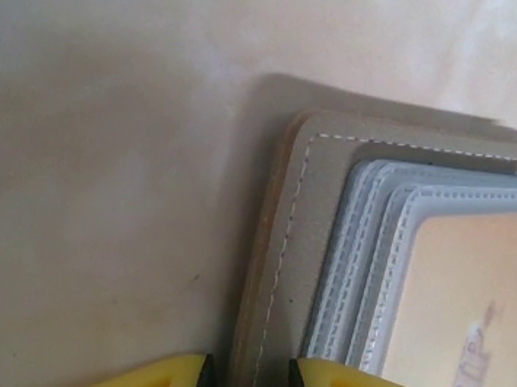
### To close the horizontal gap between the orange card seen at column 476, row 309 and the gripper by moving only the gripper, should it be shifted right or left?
right

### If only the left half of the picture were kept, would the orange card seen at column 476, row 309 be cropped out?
yes

